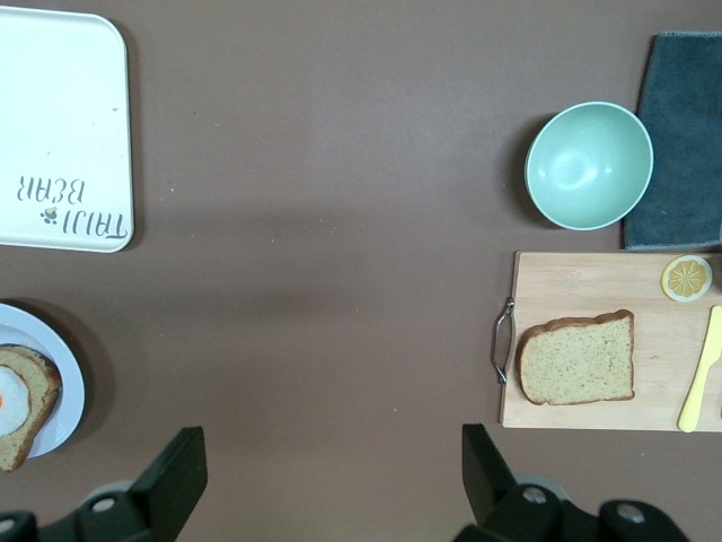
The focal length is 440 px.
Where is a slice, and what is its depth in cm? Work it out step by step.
Pixel: (572, 360)
Opposite edges: (516, 364), (632, 353)
Apparent size = sqrt((632 - 516)^2 + (364 - 353)^2) = 117 px
Real size: about 14.4 cm
Depth = focal length * real size / apparent size = 440 * 14.4 / 117 = 54.2 cm
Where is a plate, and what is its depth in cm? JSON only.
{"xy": [20, 328], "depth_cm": 54.1}
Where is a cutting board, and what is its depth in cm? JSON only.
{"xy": [557, 285], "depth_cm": 53.4}
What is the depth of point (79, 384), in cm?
55.7
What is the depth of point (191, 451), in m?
0.137
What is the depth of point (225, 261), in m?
0.546
